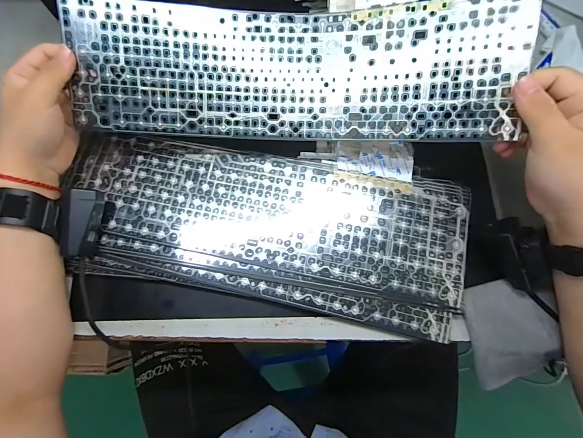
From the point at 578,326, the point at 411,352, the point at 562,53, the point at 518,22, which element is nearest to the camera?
the point at 518,22

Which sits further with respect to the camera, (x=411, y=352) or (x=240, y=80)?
(x=411, y=352)

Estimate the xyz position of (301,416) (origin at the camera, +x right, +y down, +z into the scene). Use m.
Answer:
(0.020, 0.392, 0.609)

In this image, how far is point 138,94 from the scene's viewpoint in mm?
315

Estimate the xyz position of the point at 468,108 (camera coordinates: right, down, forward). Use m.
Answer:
(0.157, -0.098, 0.282)

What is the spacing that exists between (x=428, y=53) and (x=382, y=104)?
0.183 ft

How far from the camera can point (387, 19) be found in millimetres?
296

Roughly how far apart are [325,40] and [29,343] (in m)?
0.41

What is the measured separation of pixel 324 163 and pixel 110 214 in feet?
0.81

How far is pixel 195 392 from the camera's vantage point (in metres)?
0.53

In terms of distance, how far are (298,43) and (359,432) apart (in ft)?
2.13

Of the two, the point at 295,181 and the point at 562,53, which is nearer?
the point at 295,181

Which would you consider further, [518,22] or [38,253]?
[38,253]

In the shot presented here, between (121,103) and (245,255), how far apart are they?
0.667ft

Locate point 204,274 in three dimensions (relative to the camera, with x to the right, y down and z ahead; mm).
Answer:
(-94, 59, 328)

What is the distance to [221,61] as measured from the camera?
0.32 meters

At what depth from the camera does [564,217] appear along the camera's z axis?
0.890ft

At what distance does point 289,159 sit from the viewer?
0.36m

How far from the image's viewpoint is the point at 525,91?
0.26 metres

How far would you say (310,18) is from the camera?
12.20 inches

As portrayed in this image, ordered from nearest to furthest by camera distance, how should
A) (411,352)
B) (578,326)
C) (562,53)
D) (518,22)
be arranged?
(518,22), (578,326), (562,53), (411,352)

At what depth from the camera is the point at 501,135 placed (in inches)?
10.86

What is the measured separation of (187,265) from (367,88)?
258 millimetres
